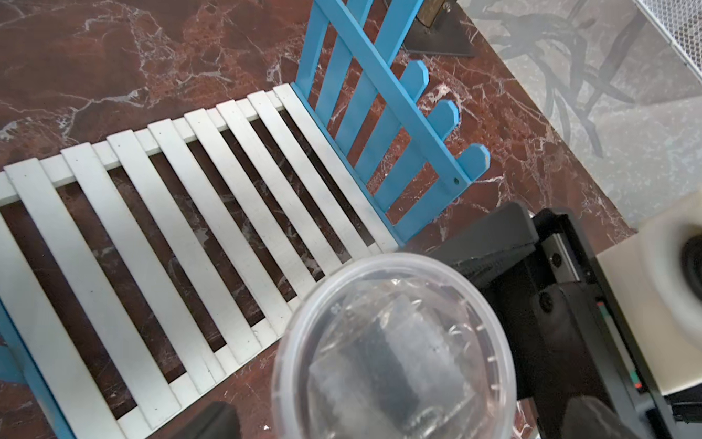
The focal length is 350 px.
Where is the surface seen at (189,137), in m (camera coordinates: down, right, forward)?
(-0.071, -0.145, 0.351)

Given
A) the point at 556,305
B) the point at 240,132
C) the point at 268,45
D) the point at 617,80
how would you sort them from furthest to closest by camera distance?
the point at 617,80
the point at 268,45
the point at 240,132
the point at 556,305

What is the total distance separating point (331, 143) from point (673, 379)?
1.107 feet

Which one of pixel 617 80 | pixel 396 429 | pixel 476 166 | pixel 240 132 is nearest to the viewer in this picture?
pixel 396 429

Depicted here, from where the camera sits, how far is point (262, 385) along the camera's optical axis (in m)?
0.300

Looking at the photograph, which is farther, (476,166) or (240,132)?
(240,132)

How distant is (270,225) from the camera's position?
33.5 centimetres

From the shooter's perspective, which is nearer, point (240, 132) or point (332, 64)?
point (332, 64)

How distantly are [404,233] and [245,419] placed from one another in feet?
0.663

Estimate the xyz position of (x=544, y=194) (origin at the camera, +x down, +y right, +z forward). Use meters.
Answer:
(-0.035, 0.294, 0.498)

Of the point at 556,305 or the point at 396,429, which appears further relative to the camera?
the point at 556,305

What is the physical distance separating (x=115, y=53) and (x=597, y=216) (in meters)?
0.656

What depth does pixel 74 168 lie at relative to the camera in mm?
309

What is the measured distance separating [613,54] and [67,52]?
0.710 metres

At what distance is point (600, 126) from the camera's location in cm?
57.3

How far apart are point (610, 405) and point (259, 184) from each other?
32.5 centimetres

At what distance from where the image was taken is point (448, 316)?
0.107 m

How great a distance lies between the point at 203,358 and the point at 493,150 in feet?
1.411

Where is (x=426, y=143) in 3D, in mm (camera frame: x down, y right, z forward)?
(-56, 61, 272)

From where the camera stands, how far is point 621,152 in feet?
1.844

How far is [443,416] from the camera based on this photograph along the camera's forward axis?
0.097 meters

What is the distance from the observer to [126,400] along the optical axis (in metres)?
0.272

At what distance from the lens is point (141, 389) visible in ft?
0.868
